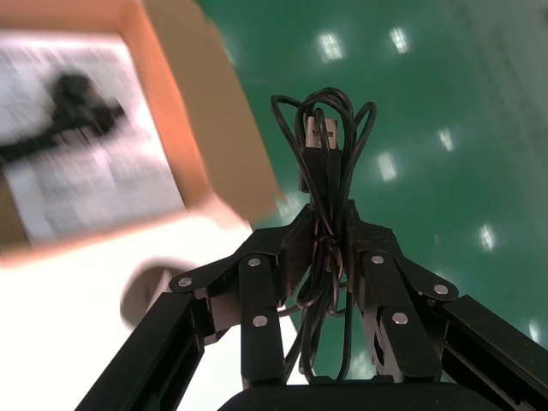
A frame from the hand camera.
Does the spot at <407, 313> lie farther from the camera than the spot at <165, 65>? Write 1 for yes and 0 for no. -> 0
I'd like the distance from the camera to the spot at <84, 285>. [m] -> Approx. 0.367 m
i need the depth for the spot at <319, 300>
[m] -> Approx. 0.146 m
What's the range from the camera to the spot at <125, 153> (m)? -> Approx. 0.415 m
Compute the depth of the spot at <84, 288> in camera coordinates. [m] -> Approx. 0.367 m
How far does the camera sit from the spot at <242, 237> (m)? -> Approx. 0.471 m
